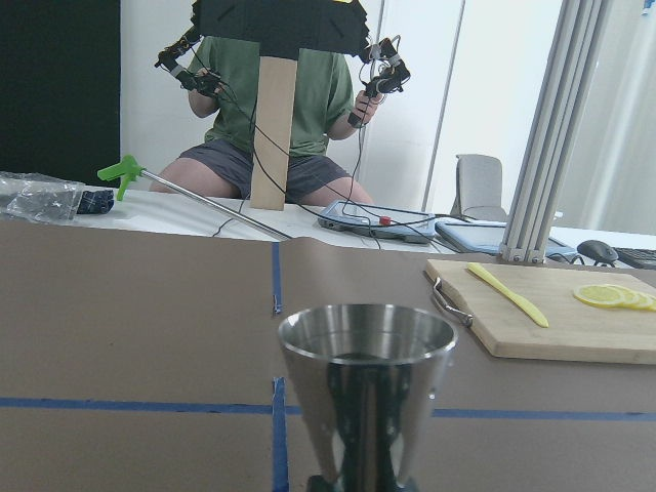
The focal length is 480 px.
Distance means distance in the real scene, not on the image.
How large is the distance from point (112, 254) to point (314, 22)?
0.85m

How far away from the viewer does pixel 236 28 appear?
117.0 cm

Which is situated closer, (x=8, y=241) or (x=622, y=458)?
(x=622, y=458)

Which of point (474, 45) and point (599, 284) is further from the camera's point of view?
point (474, 45)

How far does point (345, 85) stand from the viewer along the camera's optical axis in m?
1.70

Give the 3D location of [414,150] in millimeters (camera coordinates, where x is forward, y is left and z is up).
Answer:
(2695, -487, 558)

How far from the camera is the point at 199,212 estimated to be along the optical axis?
1204 millimetres

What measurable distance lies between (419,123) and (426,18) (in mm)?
527

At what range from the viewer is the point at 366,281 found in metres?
0.62

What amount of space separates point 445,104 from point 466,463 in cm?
254.6

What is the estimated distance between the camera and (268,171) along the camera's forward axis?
4.238ft

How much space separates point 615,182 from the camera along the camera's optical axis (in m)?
2.51

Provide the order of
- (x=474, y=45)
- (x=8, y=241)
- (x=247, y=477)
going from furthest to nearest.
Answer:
(x=474, y=45) > (x=8, y=241) > (x=247, y=477)

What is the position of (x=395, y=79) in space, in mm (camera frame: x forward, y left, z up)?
(1296, -181, 460)

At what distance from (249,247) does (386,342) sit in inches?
21.20

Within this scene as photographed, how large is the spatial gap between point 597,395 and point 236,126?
4.600 feet

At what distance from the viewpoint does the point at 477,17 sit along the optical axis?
2503mm

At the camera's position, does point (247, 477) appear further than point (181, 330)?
No

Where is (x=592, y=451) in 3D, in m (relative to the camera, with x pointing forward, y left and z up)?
(0.350, -0.195, -0.150)

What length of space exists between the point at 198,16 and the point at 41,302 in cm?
92.3

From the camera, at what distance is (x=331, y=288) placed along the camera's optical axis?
0.59 metres

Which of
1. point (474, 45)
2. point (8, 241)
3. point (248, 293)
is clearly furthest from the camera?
point (474, 45)

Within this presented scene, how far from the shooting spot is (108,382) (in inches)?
14.25
